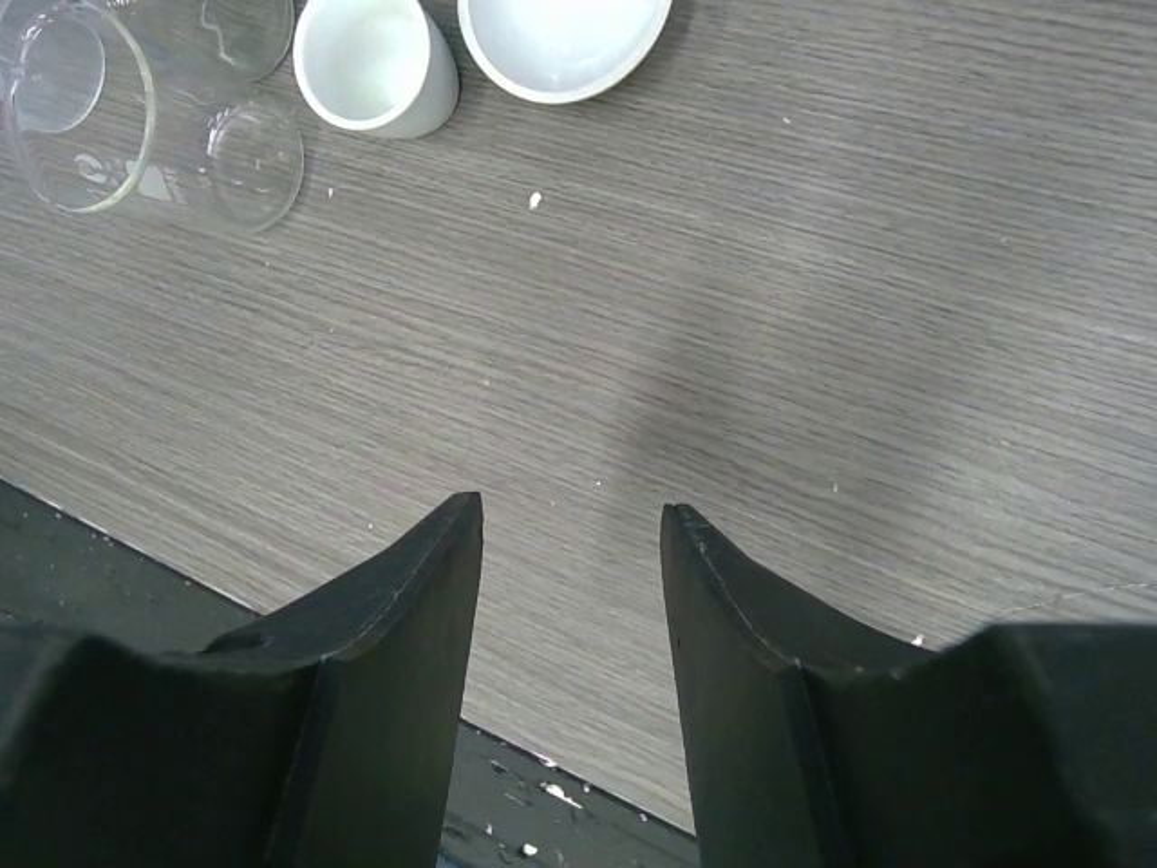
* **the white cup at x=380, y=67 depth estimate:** 0.230 m
